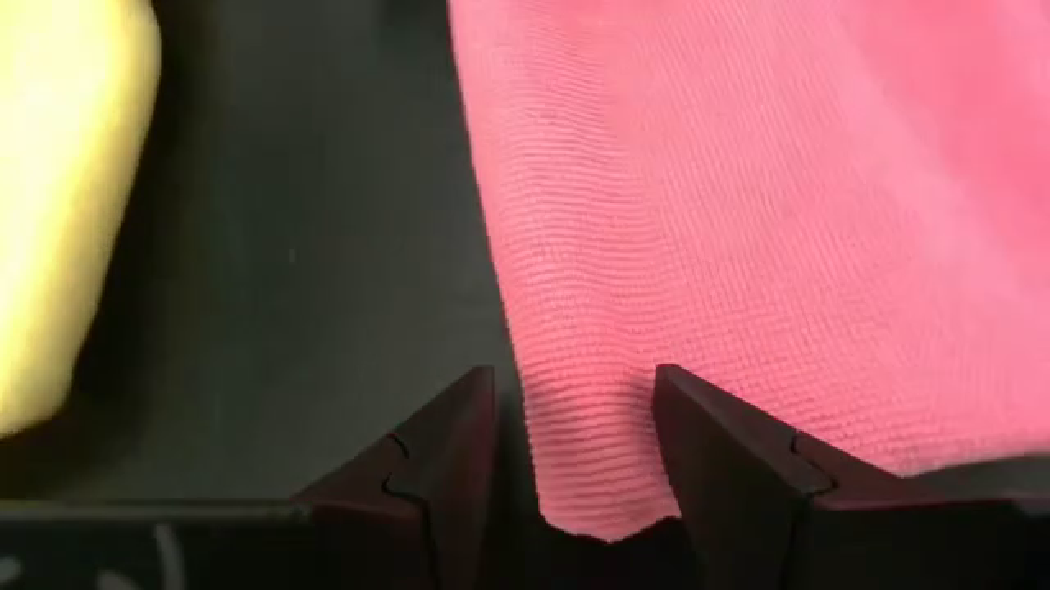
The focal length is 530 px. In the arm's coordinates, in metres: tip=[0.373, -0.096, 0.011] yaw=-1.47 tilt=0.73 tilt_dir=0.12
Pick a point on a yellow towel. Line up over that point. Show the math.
Yellow towel: at (77, 43)
Spot straight below the gripper: (577, 396)
Offset right in the image ≈ -0.132 m
Offset up in the image ≈ 0.094 m
Image right, in the arm's axes = (cos(yaw), sin(yaw)) = (cos(-1.47), sin(-1.47)) = (0.101, -0.995)
Image up, in the arm's axes = (-sin(yaw), cos(yaw)) = (0.995, 0.101)
Move = offset right * image right + offset up * image up = -0.132 * (0.101, -0.995) + 0.094 * (0.995, 0.101) = (0.080, 0.141) m
New position = tip + move = (0.373, -0.096) + (0.080, 0.141) = (0.453, 0.045) m
Distance to move = sqrt(0.080^2 + 0.141^2) = 0.162 m
Lined up before moving (within 0.02 m)? 0.162 >= 0.02, so no
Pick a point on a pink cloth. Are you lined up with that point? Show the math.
Pink cloth: at (763, 163)
Spot straight below the gripper: (577, 396)
Offset right in the image ≈ 0.049 m
Offset up in the image ≈ 0.060 m
Image right, in the arm's axes = (cos(yaw), sin(yaw)) = (cos(-1.47), sin(-1.47)) = (0.101, -0.995)
Image up, in the arm's axes = (-sin(yaw), cos(yaw)) = (0.995, 0.101)
Move = offset right * image right + offset up * image up = 0.049 * (0.101, -0.995) + 0.060 * (0.995, 0.101) = (0.065, -0.043) m
New position = tip + move = (0.373, -0.096) + (0.065, -0.043) = (0.438, -0.139) m
Distance to move = sqrt(0.065^2 + (-0.043)^2) = 0.078 m
Lined up (within 0.02 m)? 0.078 >= 0.02, so no
